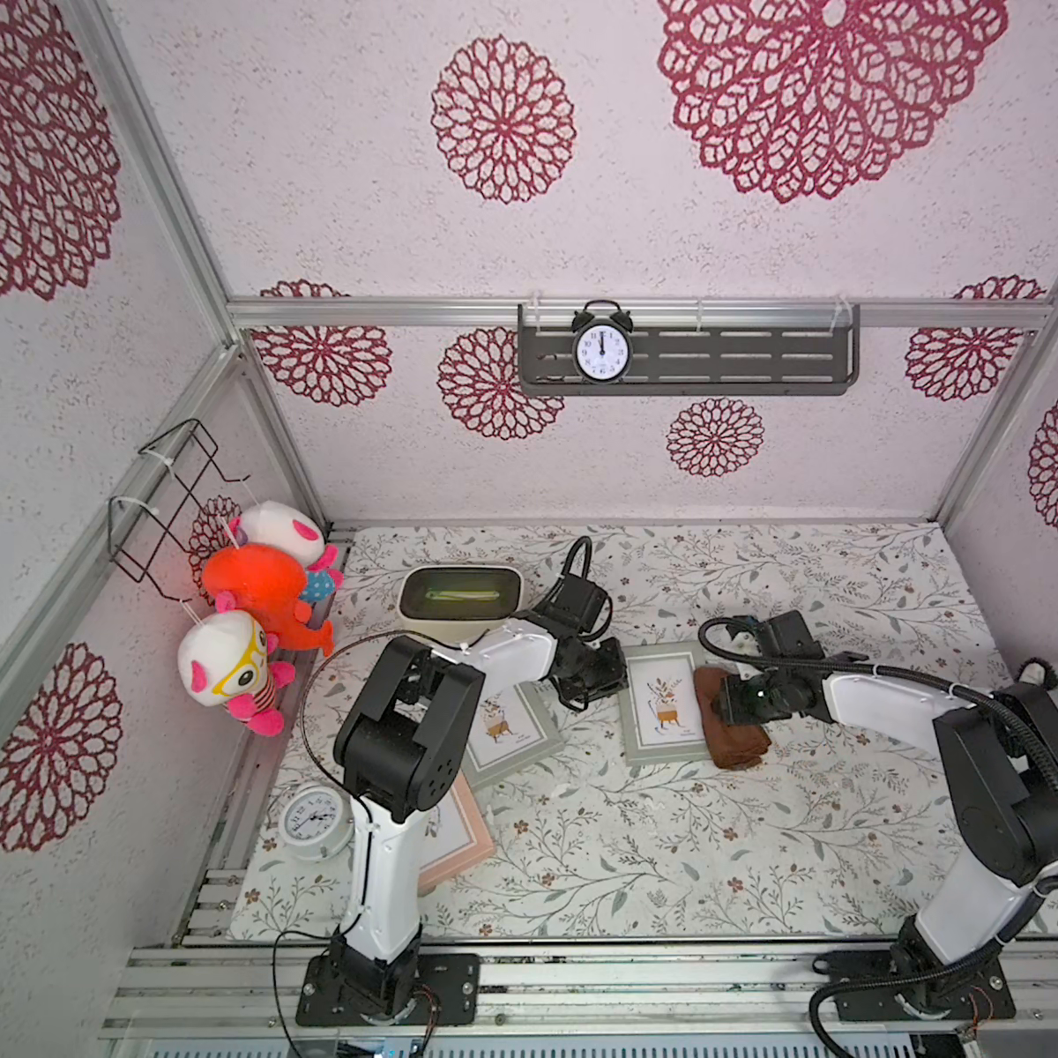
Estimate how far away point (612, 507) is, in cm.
127.0
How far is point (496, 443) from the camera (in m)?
1.15
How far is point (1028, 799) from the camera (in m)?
0.49
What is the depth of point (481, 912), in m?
0.81
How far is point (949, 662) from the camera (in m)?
1.05
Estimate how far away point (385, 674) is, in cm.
57.0
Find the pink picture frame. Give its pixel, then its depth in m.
(457, 838), 0.862 m
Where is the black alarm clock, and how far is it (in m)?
(601, 347), 0.913 m
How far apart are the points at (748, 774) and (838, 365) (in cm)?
60.4
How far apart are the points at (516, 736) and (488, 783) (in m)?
0.08
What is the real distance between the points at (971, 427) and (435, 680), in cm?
101.7
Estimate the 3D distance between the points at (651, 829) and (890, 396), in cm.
78.4
